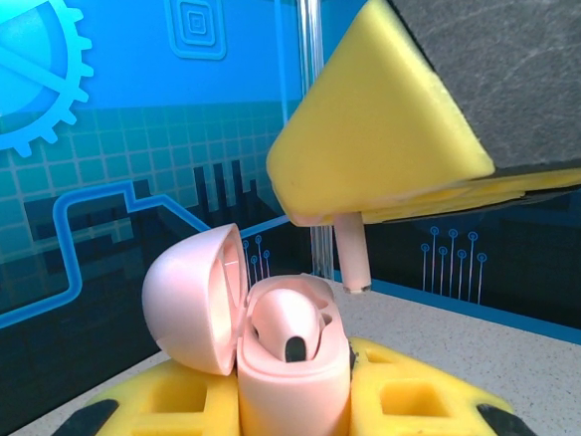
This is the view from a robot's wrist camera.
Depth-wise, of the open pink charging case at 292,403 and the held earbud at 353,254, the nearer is the open pink charging case.
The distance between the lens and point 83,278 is 556 mm.
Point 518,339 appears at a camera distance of 613 mm.
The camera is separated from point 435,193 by 66 mm.
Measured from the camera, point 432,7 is 60 mm away.
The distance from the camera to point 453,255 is 756 mm.
